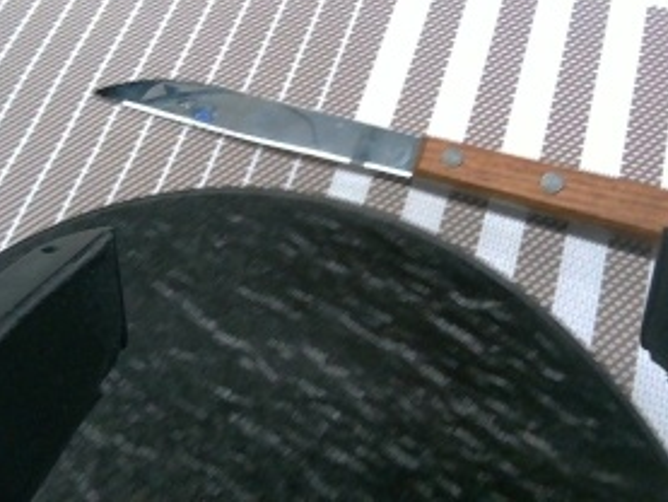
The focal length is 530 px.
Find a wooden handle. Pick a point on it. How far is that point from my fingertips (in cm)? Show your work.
Where the fingertips would meet: pixel (373, 242), depth ≈ 11.2 cm
Wooden handle: pixel (620, 206), depth ≈ 13.5 cm
Ahead = object depth − fingertip depth = 13.5 − 11.2 = 2.3 cm
Right of the fingertips ≈ 6.6 cm
Down from the fingertips ≈ -0.8 cm
Total distance = √(ahead² + right² + down²) = √(2.3² + 6.6² + (-0.8)²) = 7.0 cm
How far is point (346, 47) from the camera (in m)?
0.17
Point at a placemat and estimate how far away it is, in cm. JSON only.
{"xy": [483, 59], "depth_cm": 16.7}
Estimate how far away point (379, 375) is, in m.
0.12
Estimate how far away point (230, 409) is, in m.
0.12
